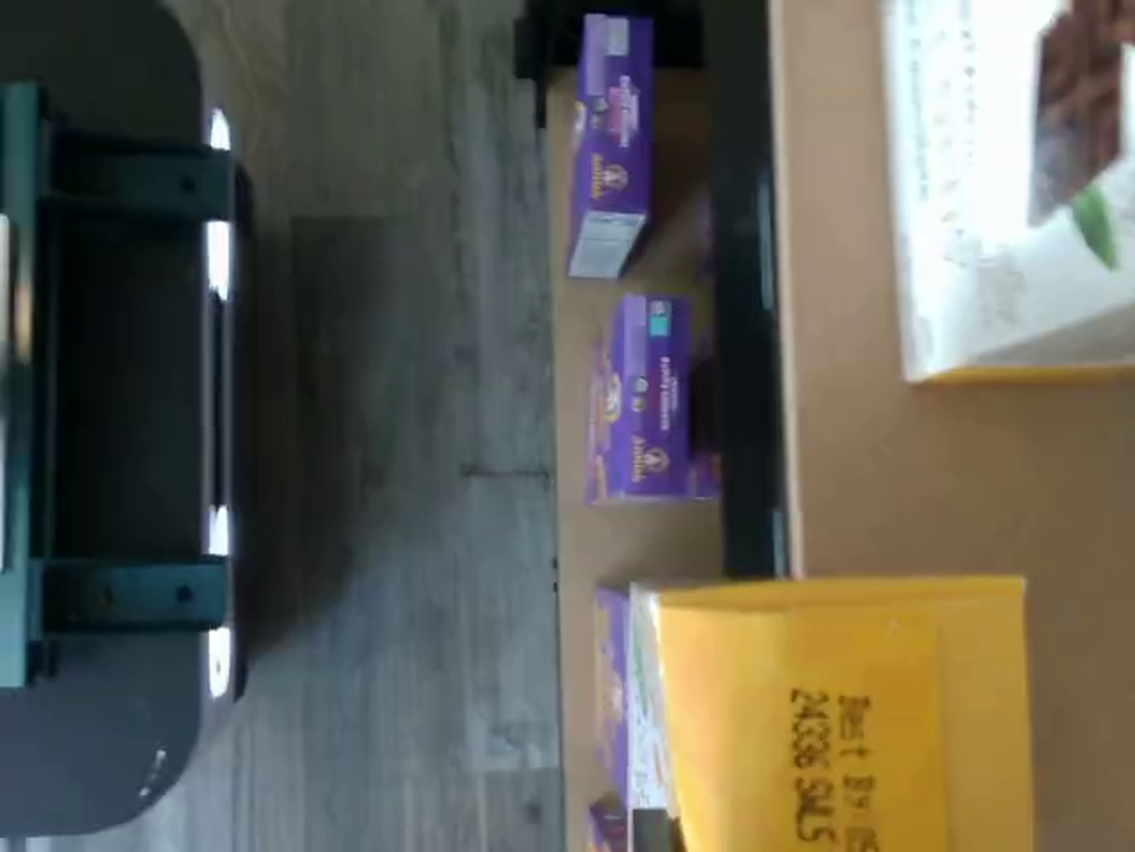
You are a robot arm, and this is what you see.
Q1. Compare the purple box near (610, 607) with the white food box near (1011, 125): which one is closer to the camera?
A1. The white food box.

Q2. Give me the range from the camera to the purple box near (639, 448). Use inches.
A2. About 28.6 inches.

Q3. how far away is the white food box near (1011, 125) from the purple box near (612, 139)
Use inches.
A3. About 21.6 inches.

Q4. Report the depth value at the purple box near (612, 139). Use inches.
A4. About 29.1 inches.

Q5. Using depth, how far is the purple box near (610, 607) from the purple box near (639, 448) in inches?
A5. About 5.5 inches.

